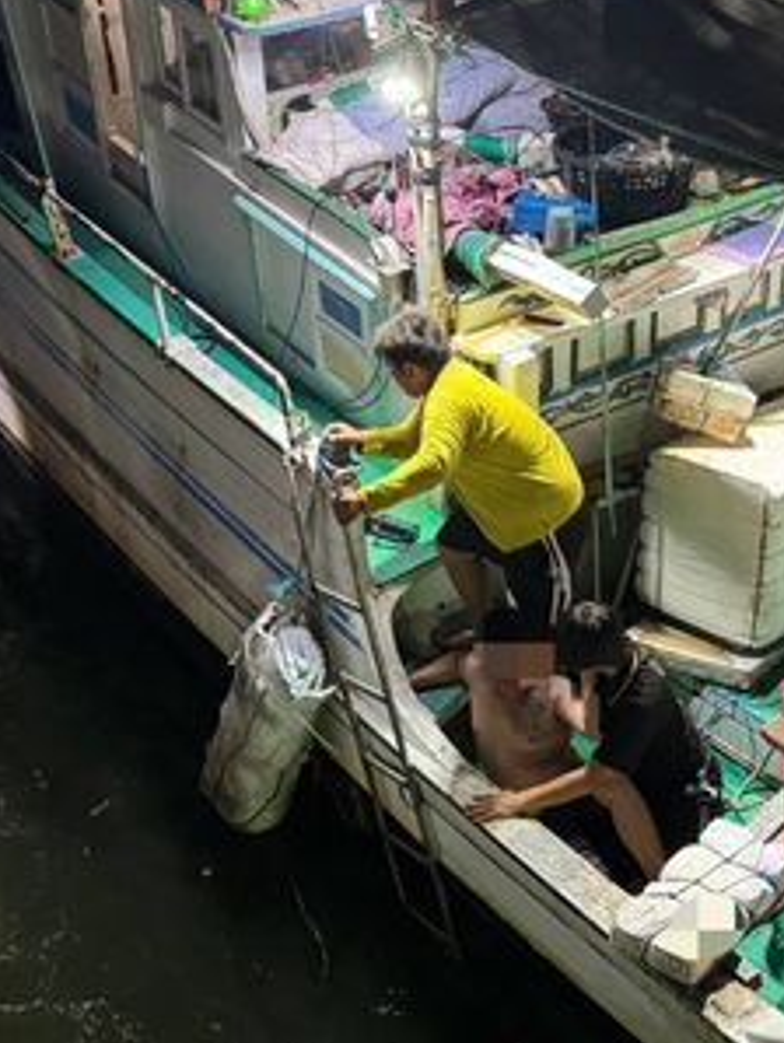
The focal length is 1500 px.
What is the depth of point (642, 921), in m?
5.58
